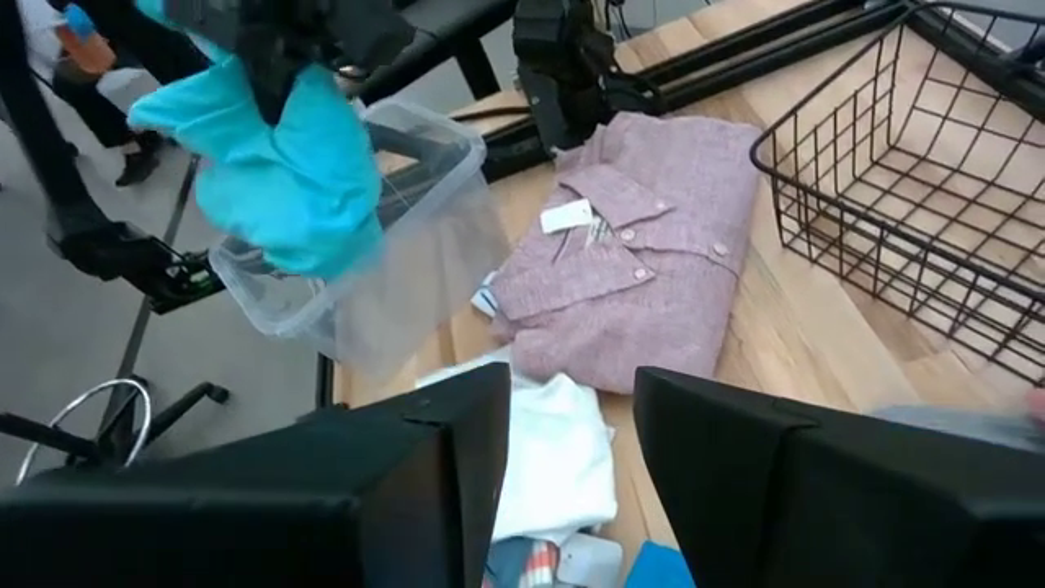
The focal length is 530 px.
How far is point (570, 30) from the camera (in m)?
0.517
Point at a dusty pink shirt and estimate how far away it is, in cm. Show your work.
Position in the image: (614, 296)
Endpoints: (529, 231), (740, 269)
Apparent span = √((740 - 529)² + (269 - 231)²) = 214 px
Actual span ≈ 19.6 cm
Depth = focal length × actual span / apparent span = 530 × 19.6 / 214 = 48.5 cm
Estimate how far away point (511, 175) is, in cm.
66.9
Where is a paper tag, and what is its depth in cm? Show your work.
Position in the image: (572, 214)
Endpoints: (541, 221), (591, 210)
Apparent span = √((591 - 541)² + (221 - 210)²) = 51 px
Actual span ≈ 5.0 cm
Depth = focal length × actual span / apparent span = 530 × 5.0 / 51 = 52.0 cm
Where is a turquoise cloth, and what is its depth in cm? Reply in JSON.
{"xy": [288, 180], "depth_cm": 42.4}
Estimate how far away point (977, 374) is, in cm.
38.1
